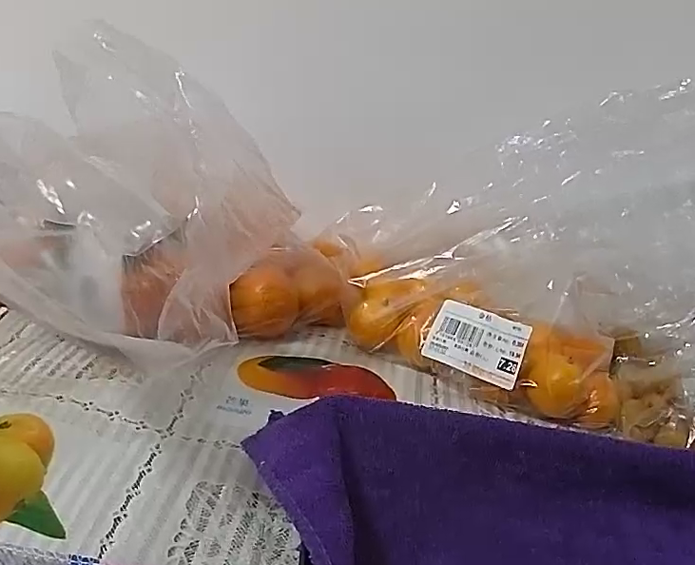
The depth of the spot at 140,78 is two hundred thirteen millimetres.
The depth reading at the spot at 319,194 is four hundred three millimetres.
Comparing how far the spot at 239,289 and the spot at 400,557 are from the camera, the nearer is the spot at 400,557.
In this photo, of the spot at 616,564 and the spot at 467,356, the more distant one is the spot at 467,356.
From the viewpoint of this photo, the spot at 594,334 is three hundred twenty-seven millimetres away.
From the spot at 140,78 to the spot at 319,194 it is two hundred two millimetres.
